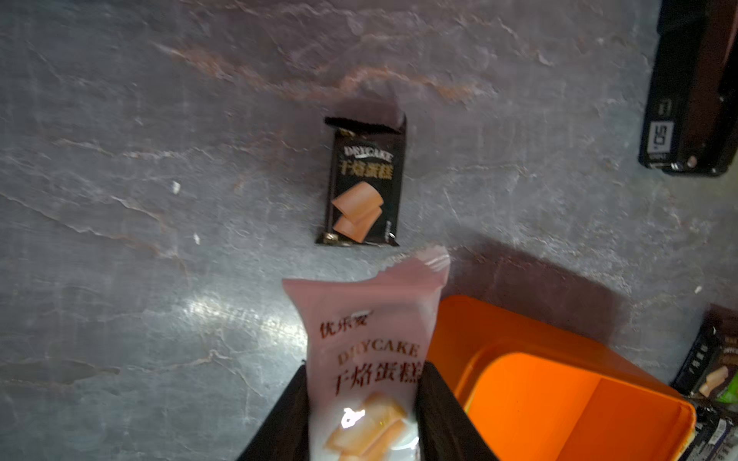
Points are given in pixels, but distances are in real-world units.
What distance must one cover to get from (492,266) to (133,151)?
23.3cm

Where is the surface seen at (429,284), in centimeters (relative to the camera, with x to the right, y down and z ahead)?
(2.1, 1.7, 8.5)

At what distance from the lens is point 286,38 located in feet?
0.458

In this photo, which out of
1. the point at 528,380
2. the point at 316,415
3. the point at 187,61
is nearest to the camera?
the point at 316,415

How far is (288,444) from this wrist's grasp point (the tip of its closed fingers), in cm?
3.7

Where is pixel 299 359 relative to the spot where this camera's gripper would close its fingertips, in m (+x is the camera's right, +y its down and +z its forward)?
(-0.047, 0.035, 0.085)

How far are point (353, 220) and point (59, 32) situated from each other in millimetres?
164

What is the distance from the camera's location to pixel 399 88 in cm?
15.5

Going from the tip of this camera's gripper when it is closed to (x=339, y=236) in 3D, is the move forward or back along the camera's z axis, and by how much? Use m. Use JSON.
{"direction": "forward", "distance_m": 0.055}

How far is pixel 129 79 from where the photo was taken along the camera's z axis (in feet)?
0.430

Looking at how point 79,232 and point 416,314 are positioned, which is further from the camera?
point 79,232

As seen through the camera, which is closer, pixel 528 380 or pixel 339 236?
pixel 339 236

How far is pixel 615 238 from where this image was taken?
0.207 meters

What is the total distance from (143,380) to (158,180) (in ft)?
0.396

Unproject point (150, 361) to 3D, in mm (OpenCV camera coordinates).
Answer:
(-136, 78, 163)

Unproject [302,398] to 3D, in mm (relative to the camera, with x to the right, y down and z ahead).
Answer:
(-19, 47, 77)

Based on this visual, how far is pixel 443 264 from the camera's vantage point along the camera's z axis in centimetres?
8.8

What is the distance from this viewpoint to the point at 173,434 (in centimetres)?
17.5

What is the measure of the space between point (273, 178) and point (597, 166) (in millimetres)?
228

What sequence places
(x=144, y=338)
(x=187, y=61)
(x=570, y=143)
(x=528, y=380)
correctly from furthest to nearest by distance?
(x=528, y=380), (x=570, y=143), (x=144, y=338), (x=187, y=61)

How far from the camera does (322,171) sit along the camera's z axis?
157 millimetres

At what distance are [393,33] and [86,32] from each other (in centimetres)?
15.3

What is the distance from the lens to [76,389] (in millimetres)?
158

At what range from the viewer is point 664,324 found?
0.780 ft

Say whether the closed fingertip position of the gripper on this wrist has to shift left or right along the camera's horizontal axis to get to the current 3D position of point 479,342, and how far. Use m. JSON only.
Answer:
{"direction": "right", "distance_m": 0.063}

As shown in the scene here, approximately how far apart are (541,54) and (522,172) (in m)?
0.070
